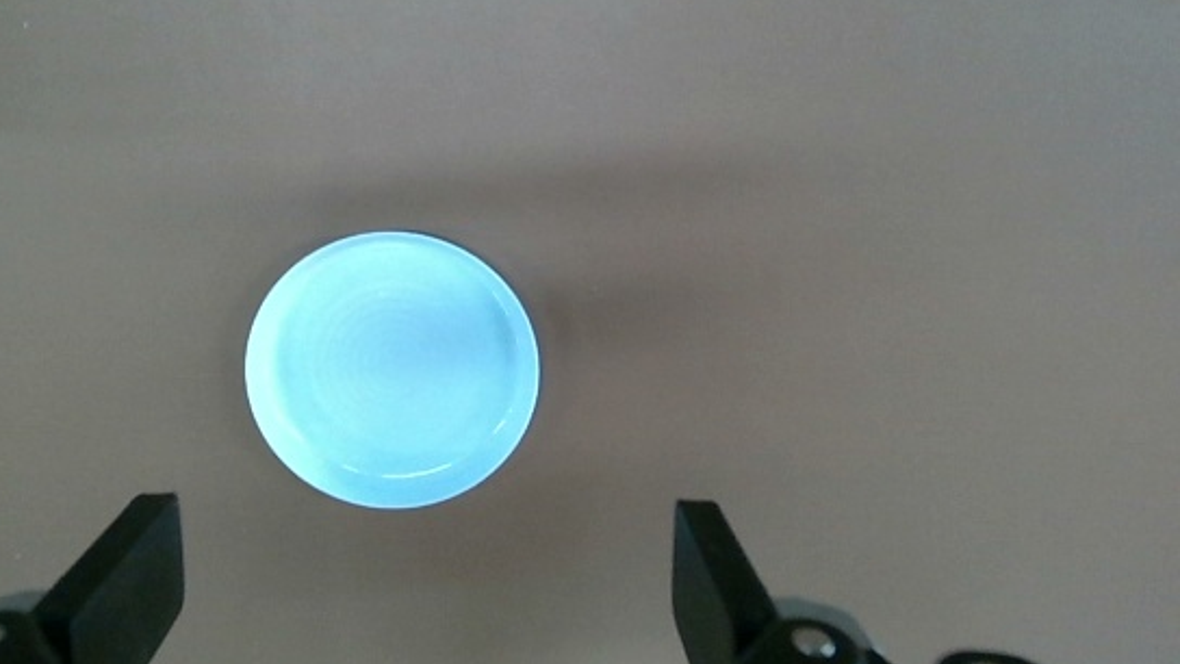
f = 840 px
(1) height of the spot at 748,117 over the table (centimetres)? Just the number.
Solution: 0.0
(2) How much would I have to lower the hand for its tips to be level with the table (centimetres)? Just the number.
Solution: 37.1
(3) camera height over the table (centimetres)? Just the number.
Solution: 52.1
